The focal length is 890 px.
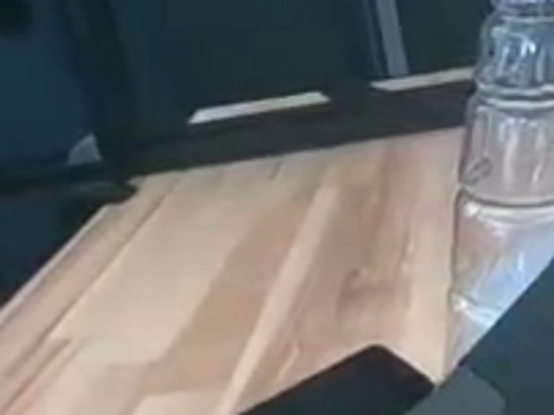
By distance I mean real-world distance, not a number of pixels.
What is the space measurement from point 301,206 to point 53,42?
0.312 metres

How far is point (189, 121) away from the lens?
86.7cm

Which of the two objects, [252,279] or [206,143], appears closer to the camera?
[252,279]

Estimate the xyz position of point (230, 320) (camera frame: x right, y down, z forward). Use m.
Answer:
(-0.023, 0.063, 0.528)

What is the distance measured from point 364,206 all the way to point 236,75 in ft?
0.874

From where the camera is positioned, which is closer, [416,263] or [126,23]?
[416,263]

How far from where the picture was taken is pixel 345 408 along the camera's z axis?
0.407 meters

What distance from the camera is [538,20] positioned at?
6.16 inches

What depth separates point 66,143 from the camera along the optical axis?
895 millimetres

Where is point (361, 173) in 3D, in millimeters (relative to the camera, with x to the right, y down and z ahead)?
(66, -26, 697)

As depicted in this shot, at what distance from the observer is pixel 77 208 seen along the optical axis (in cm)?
80.9

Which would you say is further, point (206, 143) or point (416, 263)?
point (206, 143)

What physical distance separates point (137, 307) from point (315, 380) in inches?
6.93

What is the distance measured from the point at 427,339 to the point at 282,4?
1.477ft

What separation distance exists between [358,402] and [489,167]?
263mm

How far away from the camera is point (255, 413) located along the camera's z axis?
1.389 feet

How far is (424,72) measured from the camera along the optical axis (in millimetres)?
818

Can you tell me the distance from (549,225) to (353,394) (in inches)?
10.66

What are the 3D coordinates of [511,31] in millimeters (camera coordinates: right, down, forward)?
(43, -33, 160)

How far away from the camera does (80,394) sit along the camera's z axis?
49.7 cm

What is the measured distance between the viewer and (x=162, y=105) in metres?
0.867
